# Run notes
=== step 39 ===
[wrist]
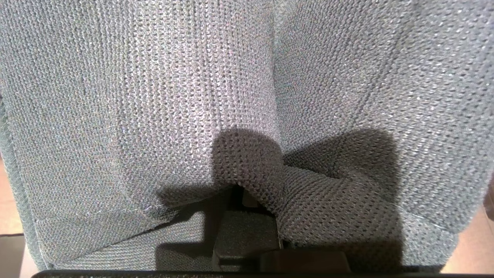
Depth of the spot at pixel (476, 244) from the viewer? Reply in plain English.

In this image, the depth of the spot at pixel (476, 244) is roughly 57.5 cm.

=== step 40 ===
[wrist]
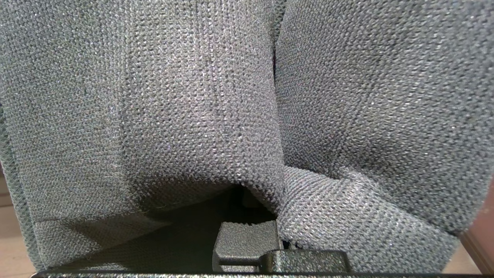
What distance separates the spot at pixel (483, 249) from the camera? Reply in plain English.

Relative to the camera, the spot at pixel (483, 249) sits at a depth of 63.4 cm.

